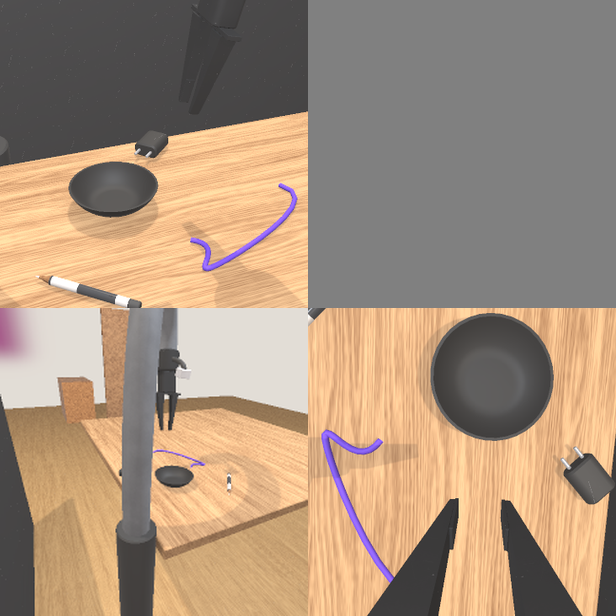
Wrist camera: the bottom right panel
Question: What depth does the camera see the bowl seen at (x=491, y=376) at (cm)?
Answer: 29.1

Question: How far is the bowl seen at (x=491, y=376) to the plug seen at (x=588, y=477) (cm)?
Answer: 15.0

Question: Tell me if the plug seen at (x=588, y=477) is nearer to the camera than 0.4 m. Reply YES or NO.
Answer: YES

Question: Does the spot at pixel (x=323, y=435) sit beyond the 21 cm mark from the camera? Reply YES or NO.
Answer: YES

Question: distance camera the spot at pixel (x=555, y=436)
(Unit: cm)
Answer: 30.4

